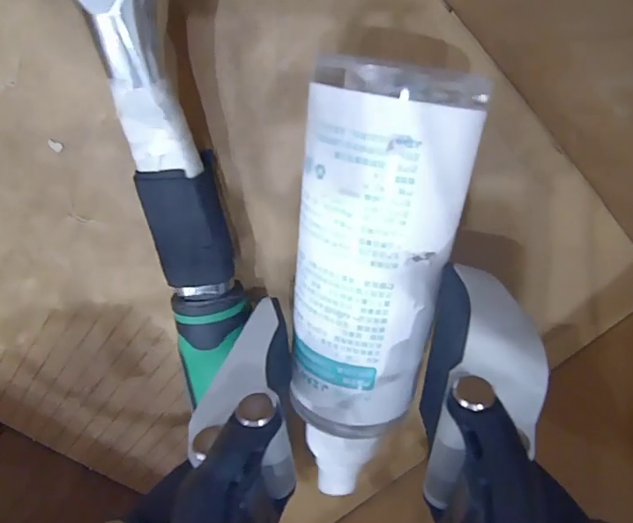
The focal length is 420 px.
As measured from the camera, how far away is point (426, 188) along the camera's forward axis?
3.56 inches

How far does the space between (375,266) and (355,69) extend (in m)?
0.042

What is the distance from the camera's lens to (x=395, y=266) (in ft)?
0.321

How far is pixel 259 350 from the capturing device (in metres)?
0.108

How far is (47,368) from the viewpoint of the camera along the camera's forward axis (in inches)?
6.73

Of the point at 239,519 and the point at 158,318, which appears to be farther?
the point at 158,318

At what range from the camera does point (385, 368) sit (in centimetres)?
10.8

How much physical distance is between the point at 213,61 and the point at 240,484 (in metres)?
0.107

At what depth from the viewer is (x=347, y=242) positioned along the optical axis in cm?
9.7

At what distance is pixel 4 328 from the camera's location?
6.43 inches

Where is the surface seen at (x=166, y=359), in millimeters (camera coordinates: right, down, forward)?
(-58, 39, 169)

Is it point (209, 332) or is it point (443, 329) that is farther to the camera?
point (209, 332)

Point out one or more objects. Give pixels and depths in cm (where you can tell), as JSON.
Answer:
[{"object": "white tube", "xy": [382, 214], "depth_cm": 9.3}, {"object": "ratchet wrench", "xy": [115, 37]}]

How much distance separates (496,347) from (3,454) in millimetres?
196

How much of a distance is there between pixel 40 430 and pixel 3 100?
13.0 cm

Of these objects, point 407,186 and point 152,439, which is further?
point 152,439

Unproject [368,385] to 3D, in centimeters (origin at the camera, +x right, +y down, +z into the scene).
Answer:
(1.3, 3.3, 10.9)

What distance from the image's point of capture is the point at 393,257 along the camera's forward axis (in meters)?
0.097
